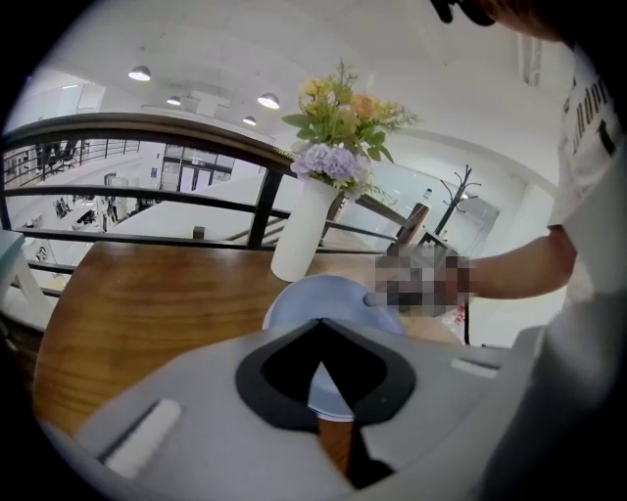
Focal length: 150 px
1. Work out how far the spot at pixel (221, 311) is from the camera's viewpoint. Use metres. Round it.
The camera is 0.21 m from the spot at pixel (221, 311).
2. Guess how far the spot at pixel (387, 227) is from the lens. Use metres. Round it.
Roughly 3.47 m.
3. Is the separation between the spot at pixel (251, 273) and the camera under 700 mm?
Yes
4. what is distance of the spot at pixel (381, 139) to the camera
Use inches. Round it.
About 8 in from the camera.
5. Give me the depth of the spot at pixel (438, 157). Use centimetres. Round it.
Depth: 239 cm.
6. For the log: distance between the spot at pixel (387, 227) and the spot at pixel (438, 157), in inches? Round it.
Best guess: 81 in.
